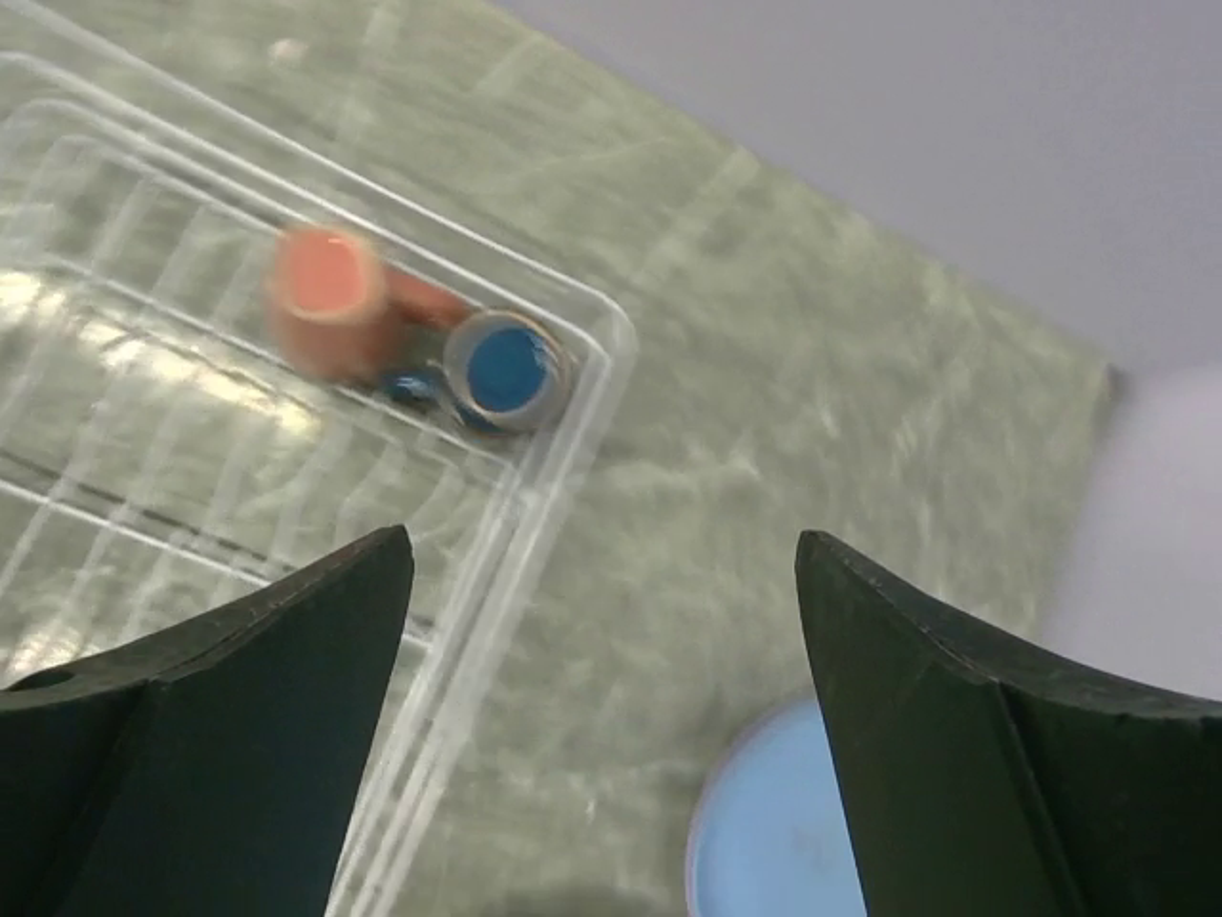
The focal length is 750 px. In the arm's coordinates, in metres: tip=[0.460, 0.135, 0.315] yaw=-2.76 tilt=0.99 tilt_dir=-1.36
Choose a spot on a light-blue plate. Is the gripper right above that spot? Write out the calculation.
Light-blue plate: at (770, 854)
Where the gripper would land: (493, 532)
Offset right in the image ≈ 0.169 m
Offset up in the image ≈ -0.198 m
Image right, in the arm's axes = (cos(yaw), sin(yaw)) = (cos(-2.76), sin(-2.76)) = (-0.928, -0.372)
Image up, in the arm's axes = (-sin(yaw), cos(yaw)) = (0.372, -0.928)
Move = offset right × image right + offset up × image up = 0.169 × (-0.928, -0.372) + (-0.198) × (0.372, -0.928) = (-0.230, 0.121) m
New position = tip + move = (0.460, 0.135) + (-0.230, 0.121) = (0.230, 0.256) m
Length of the move = √((-0.230)² + 0.121²) = 0.260 m
Lined up (within 0.02 m)? 0.260 ≥ 0.02, so no
